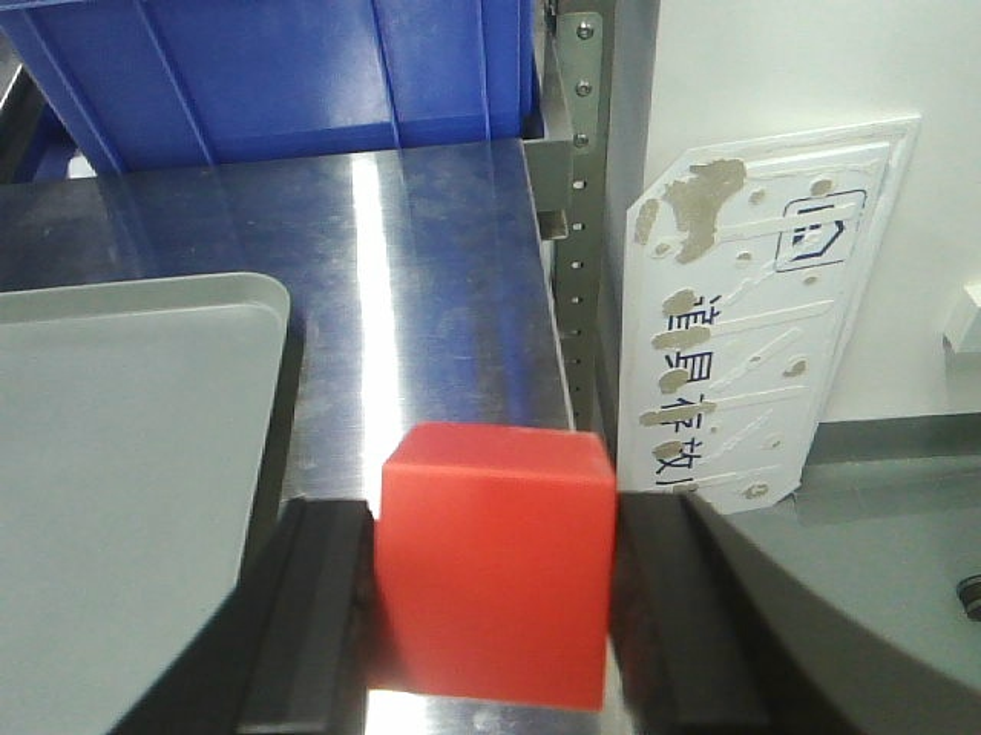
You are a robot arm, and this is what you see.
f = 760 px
Prompt: Which one is deeper in the image, the bright red matte cube or the white placard?
Options: the white placard | the bright red matte cube
Response: the white placard

Prompt: need width of the bright red matte cube
Options: 0.9 cm | 3.1 cm | 0.5 cm | 1.7 cm
Response: 3.1 cm

Prompt: what's the real distance the white placard to the bright red matte cube
Options: 58.1 cm | 134.3 cm | 88.4 cm | 38.3 cm
Response: 88.4 cm

